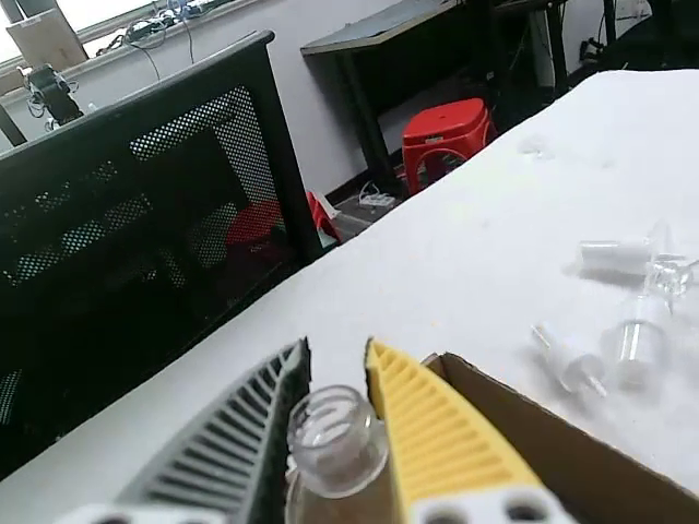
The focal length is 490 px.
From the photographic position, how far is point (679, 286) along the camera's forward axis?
29.1 centimetres

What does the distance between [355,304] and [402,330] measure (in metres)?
0.061

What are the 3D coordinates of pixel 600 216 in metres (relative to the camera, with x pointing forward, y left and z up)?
(0.376, -0.188, 0.035)

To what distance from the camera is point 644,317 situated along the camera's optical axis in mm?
283

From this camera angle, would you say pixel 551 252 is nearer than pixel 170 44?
Yes

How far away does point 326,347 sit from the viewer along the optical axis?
0.371 m

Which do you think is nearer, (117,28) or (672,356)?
(672,356)

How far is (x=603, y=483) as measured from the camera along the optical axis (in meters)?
0.196

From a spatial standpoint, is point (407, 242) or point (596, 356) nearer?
point (596, 356)

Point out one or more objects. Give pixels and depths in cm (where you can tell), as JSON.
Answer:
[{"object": "cardboard box", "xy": [568, 454], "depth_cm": 20.5}, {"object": "uncapped bottle", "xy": [333, 439]}]

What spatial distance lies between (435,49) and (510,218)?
74.49 inches

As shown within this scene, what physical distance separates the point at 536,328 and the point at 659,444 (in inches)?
3.69

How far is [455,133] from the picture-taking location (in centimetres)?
164.9

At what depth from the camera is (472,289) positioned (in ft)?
1.185

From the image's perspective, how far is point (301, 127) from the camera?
220.8 cm

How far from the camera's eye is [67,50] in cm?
176.6

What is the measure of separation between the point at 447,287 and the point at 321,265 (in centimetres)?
14.5

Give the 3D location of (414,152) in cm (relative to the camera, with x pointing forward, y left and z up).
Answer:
(177.7, -22.4, 40.0)
